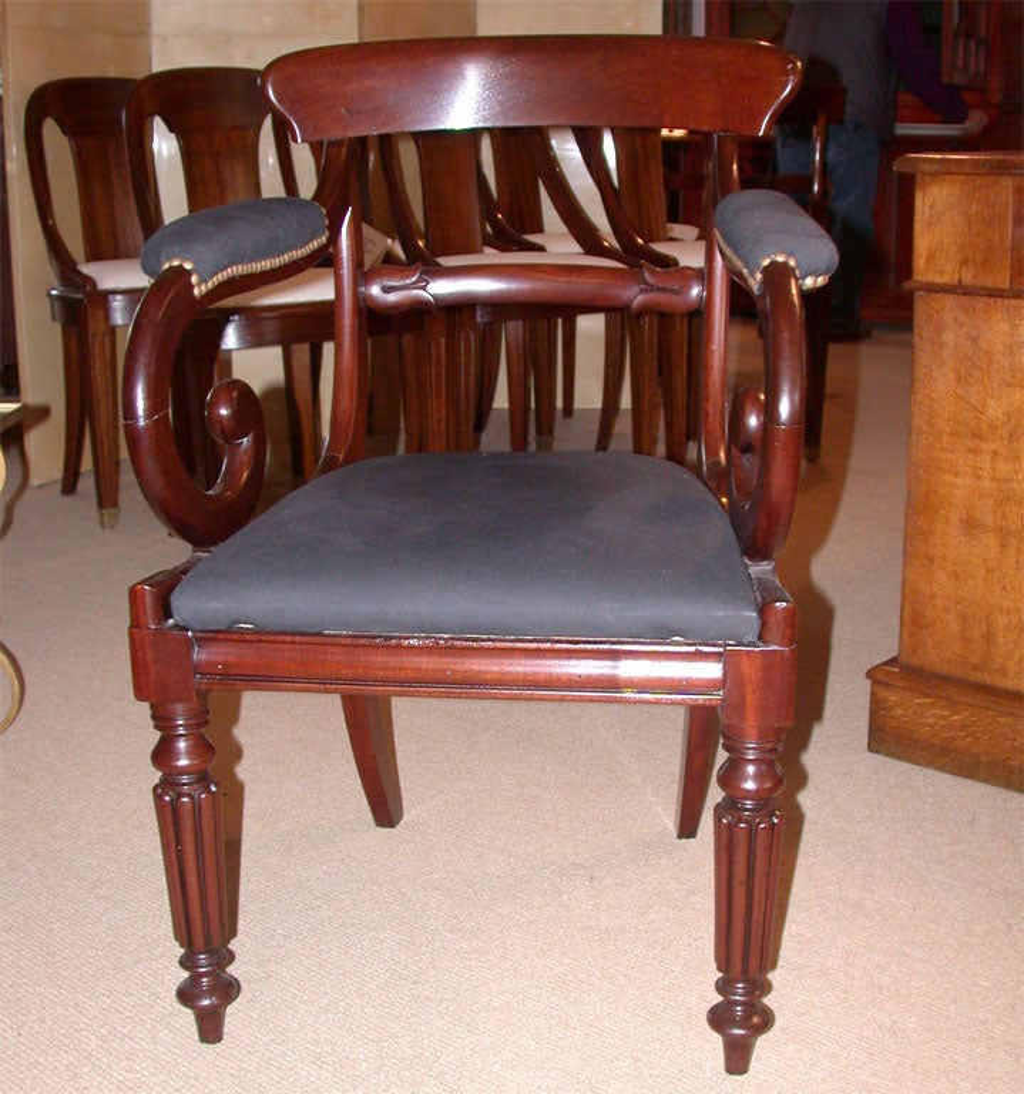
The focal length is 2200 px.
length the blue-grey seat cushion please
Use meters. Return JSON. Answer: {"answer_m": 0.44}
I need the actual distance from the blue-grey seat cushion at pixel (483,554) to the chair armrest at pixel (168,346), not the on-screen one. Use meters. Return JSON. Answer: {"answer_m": 0.30}
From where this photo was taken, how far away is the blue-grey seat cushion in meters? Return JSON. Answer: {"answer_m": 1.73}
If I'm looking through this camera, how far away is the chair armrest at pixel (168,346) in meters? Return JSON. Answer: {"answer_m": 1.75}
